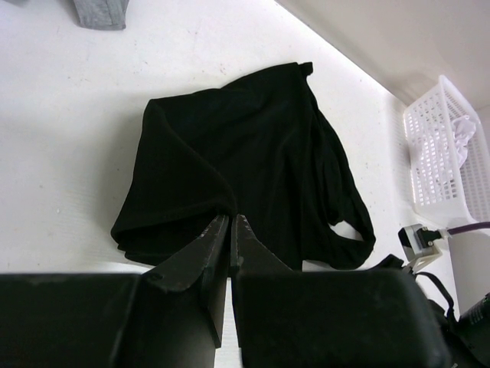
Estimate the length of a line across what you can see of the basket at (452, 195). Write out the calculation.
Real span: about 31.4 cm
Edge pixels: (439, 80), (457, 223)
Apparent span = sqrt((457 - 439)^2 + (223 - 80)^2) = 144 px
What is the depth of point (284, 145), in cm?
44.2
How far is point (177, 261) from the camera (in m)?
0.086
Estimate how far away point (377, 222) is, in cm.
55.5
